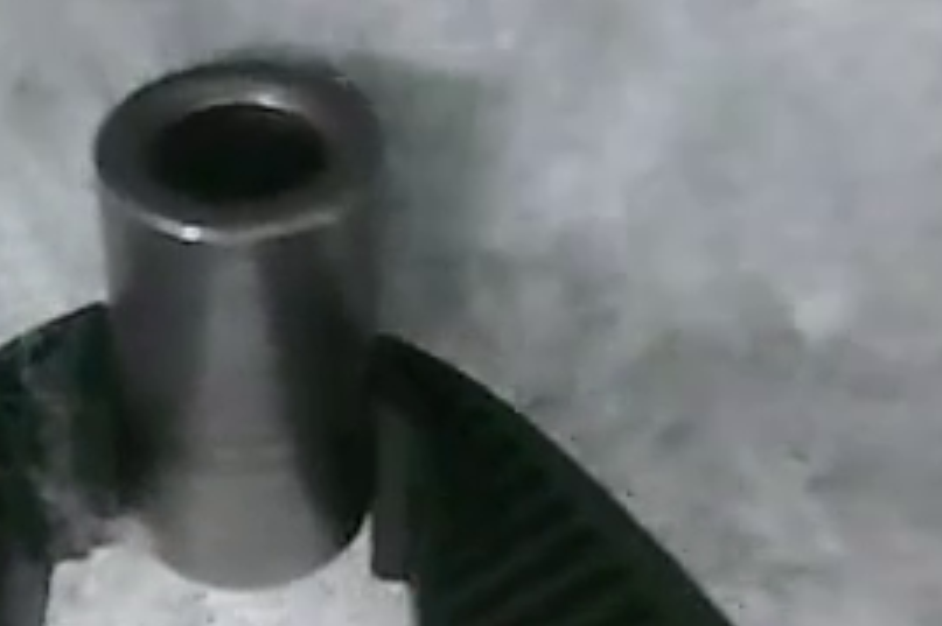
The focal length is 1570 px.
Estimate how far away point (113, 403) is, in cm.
11.3
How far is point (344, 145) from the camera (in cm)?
10.2
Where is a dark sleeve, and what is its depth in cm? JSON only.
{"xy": [239, 281], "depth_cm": 9.6}
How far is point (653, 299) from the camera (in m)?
0.117
